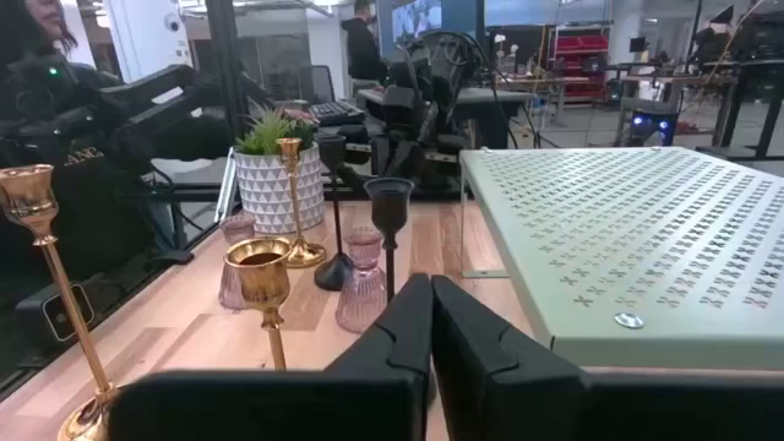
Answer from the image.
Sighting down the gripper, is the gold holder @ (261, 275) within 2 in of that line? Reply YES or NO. NO
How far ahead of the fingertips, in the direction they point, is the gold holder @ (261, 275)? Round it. Around 8 cm forward.
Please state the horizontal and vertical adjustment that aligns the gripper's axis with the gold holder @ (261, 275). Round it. It's 7 cm left and 4 cm down.
